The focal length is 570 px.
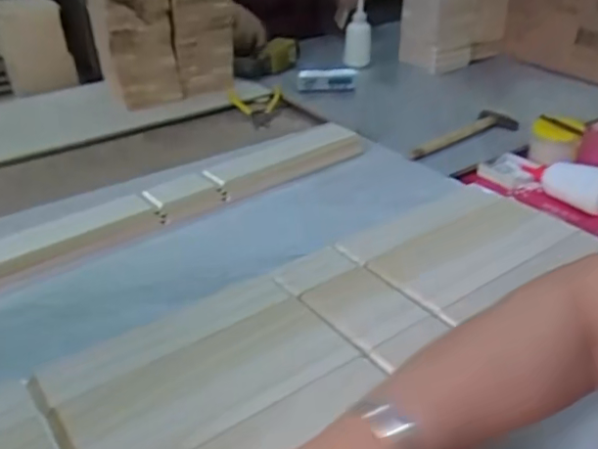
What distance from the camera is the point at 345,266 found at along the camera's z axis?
0.684 metres

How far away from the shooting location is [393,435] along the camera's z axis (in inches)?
12.52

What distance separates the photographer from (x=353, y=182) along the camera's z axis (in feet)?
2.851

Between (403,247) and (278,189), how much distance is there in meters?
0.236

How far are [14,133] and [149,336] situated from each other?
0.915 metres

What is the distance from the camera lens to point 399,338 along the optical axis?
575 millimetres

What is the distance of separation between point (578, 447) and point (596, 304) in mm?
222

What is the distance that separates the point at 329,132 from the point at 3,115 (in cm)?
75.1

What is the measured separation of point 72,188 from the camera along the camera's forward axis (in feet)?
3.388

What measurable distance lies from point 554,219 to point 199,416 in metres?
0.538

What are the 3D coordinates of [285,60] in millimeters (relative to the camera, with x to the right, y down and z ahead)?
(-33, -388, 1363)

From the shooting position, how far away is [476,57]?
4.567 ft

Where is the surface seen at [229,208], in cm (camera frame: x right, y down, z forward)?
(-10.0, -2.2, 81.4)

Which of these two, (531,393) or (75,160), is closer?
(531,393)

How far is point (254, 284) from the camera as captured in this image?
0.658 meters

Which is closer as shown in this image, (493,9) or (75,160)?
(75,160)

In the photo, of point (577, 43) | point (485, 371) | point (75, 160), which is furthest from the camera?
point (577, 43)

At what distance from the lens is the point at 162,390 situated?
0.519 m

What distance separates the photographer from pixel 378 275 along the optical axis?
0.662 m

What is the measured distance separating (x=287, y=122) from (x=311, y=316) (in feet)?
2.173

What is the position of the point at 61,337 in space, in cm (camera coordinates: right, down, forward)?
(-25.7, 12.3, 59.9)

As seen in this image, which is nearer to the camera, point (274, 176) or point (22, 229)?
point (22, 229)

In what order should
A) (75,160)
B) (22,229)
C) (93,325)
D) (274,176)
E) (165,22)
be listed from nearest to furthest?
(93,325) < (22,229) < (274,176) < (75,160) < (165,22)
